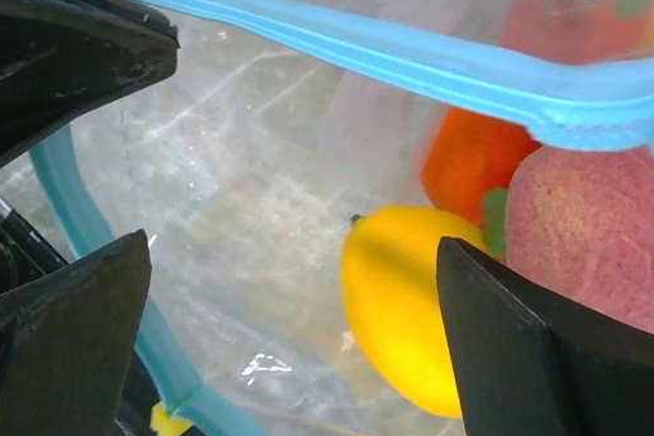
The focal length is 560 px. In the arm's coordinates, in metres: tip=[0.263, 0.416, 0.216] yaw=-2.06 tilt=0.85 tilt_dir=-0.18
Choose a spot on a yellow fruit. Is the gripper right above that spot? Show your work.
Yellow fruit: pixel (391, 247)
Going straight down, the gripper lands at: (416, 183)
Error right in the image ≈ 0.013 m, ignoring height (the point only appears left of the landing spot because of the viewpoint)
Error up in the image ≈ -0.011 m
Image right, in the arm's axes = (cos(yaw), sin(yaw)) = (cos(-2.06), sin(-2.06)) = (-0.470, -0.883)
Image up, in the arm's axes = (-sin(yaw), cos(yaw)) = (0.883, -0.470)
Move = error right × image right + error up × image up = 0.013 × (-0.470, -0.883) + (-0.011) × (0.883, -0.470) = (-0.016, -0.006) m
New position = tip + move = (0.263, 0.416) + (-0.016, -0.006) = (0.247, 0.410) m
Distance to move = √((-0.016)² + (-0.006)²) = 0.017 m
Lined up (within 0.02 m)? 0.017 < 0.02, so yes
